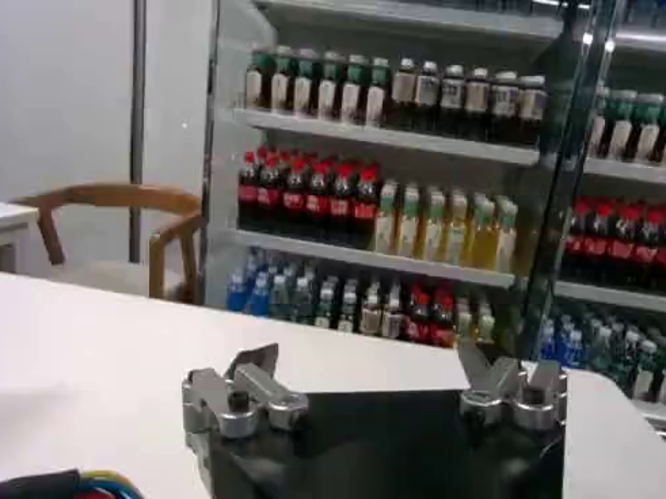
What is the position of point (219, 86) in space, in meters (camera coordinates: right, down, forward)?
(-0.307, -0.442, 1.244)

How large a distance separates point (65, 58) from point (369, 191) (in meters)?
1.591

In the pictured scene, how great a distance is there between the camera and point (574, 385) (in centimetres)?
55.4

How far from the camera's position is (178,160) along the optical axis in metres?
2.015

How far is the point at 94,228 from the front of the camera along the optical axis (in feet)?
7.058

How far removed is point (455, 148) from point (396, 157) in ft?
1.288

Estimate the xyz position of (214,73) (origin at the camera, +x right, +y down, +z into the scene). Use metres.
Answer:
(-0.312, -0.466, 1.220)

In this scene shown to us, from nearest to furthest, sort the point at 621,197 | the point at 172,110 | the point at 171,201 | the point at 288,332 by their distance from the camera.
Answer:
1. the point at 288,332
2. the point at 621,197
3. the point at 171,201
4. the point at 172,110

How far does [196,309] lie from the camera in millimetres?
660

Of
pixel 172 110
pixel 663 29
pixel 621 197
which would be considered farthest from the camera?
pixel 172 110

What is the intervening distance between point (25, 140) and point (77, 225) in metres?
0.453

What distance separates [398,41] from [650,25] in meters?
0.730

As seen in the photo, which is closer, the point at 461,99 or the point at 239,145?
the point at 461,99

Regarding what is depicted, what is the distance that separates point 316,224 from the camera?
55.32 inches

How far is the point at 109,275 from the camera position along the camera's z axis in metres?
1.710

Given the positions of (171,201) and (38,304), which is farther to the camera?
(171,201)

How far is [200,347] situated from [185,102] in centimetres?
165.4

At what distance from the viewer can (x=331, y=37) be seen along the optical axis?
1552mm

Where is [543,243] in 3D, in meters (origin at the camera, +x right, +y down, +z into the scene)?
(0.570, -0.016, 1.181)

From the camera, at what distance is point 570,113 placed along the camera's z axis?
3.571ft

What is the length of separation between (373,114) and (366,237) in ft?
1.197

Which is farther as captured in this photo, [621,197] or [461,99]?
[621,197]

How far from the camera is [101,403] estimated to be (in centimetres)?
43.3
